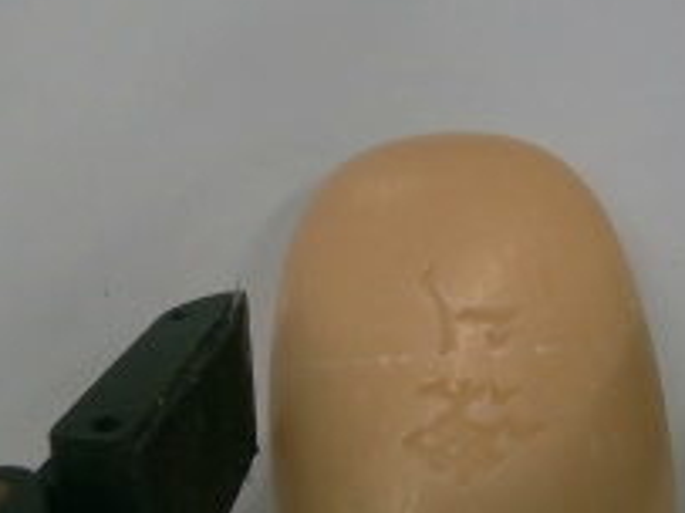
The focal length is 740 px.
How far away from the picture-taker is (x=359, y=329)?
4.08 inches

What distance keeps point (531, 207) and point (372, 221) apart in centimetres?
2.4

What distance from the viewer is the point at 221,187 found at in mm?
147

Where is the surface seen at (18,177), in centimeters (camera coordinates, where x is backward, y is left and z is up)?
(-15.4, 6.4, 1.6)

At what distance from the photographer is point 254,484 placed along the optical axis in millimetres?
105

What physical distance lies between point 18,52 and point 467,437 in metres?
0.133

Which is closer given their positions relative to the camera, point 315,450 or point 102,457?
point 102,457

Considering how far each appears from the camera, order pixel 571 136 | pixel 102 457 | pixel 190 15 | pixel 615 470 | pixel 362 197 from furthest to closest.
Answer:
pixel 190 15, pixel 571 136, pixel 362 197, pixel 615 470, pixel 102 457

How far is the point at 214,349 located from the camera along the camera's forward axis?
8.5 centimetres

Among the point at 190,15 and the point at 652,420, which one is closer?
the point at 652,420

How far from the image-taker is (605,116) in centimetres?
14.4

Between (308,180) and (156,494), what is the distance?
0.277 ft

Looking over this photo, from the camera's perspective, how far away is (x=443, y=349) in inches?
3.92

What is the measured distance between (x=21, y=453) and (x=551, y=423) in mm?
89

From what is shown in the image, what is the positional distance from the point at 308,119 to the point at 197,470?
0.089 m

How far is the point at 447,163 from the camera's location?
0.118 m

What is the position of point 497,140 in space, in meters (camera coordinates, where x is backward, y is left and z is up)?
(-0.122, -0.026, 0.019)

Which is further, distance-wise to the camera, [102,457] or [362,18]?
[362,18]

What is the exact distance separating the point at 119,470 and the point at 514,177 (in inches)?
2.92

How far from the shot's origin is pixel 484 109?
14.8 centimetres

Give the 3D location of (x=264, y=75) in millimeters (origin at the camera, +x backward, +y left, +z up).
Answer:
(-158, 16, 38)

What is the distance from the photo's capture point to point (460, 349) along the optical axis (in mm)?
99

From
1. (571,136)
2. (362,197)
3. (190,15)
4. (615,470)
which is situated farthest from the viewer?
(190,15)
